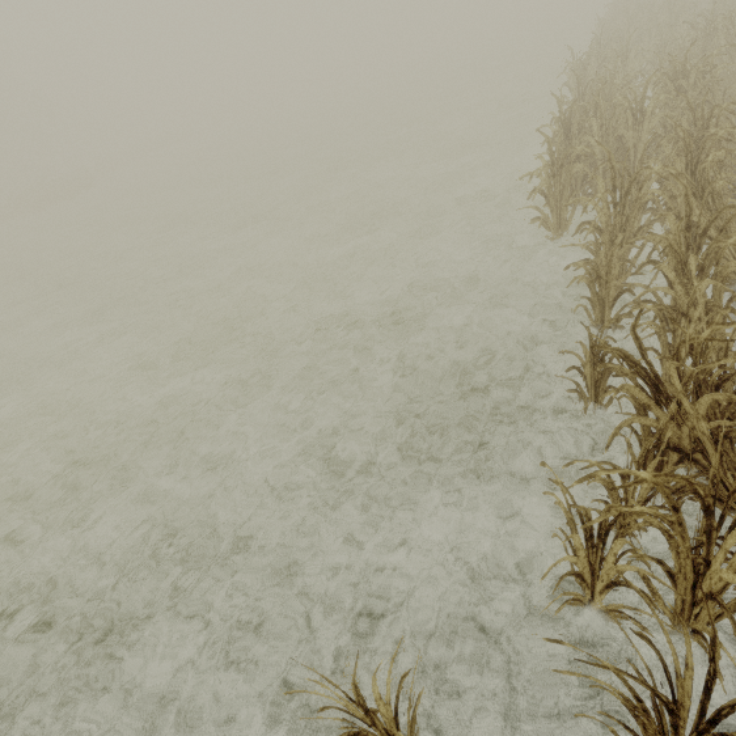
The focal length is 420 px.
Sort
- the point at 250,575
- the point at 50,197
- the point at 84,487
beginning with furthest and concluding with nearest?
the point at 50,197 → the point at 84,487 → the point at 250,575

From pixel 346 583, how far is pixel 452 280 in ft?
17.7

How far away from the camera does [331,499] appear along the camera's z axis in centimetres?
466

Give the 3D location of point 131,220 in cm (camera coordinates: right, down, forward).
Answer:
(-1311, -818, 2233)

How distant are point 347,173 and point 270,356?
1195 centimetres

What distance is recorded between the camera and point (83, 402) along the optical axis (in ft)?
26.4

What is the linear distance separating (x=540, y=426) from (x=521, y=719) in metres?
2.56

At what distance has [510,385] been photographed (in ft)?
17.1

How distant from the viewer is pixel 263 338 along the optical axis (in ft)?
26.2

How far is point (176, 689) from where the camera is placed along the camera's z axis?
361 cm

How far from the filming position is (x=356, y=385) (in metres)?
6.06

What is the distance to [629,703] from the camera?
6.23 feet

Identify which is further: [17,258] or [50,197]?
[50,197]

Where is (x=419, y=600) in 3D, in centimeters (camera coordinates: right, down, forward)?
(43, 195, 363)

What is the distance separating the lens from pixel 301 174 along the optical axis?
62.4ft

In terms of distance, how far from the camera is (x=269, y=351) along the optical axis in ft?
24.7

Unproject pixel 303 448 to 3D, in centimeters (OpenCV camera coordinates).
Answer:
(-84, 102, 539)

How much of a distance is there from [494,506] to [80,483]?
231 inches

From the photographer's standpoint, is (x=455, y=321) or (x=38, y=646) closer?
(x=38, y=646)

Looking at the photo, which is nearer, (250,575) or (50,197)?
(250,575)

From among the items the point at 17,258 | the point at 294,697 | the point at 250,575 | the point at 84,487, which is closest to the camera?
the point at 294,697
